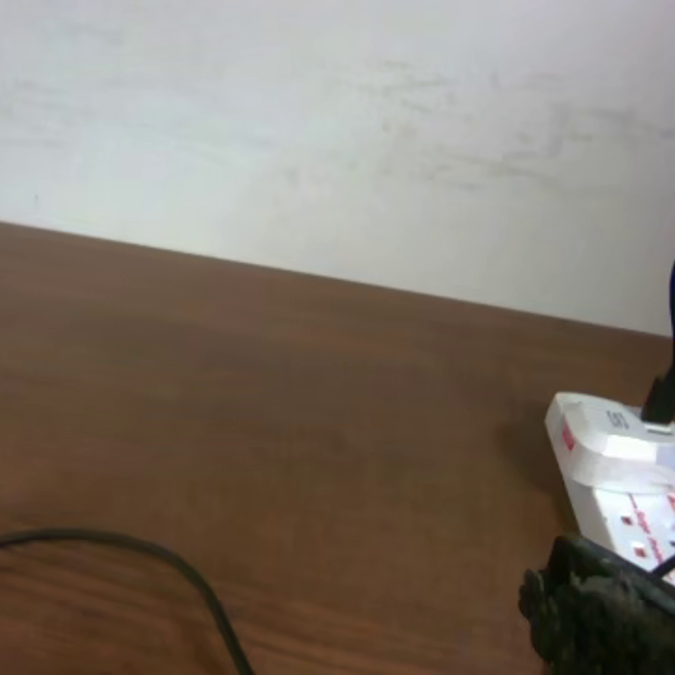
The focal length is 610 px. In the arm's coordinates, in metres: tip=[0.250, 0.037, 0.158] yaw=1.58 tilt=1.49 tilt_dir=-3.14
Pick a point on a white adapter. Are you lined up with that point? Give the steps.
White adapter: at (627, 460)
Going straight down, the gripper lands: below the picture
Error right in the picture: about 0.212 m
Error up in the picture: about 0.190 m
Picture right, in the arm's axes = (cos(yaw), sin(yaw)) = (cos(1.58), sin(1.58)) = (-0.009, 1.000)
Picture up, in the arm's axes = (-sin(yaw), cos(yaw)) = (-1.000, -0.009)
Move = error right * picture right + error up * picture up = 0.212 * (-0.009, 1.000) + 0.190 * (-1.000, -0.009) = (-0.192, 0.210) m
Goal = tip + move = (0.250, 0.037) + (-0.192, 0.210) = (0.058, 0.247) m
Distance to move = sqrt((-0.192)^2 + 0.210^2) = 0.285 m
Lined up (within 0.02 m)? 0.285 >= 0.02, so no
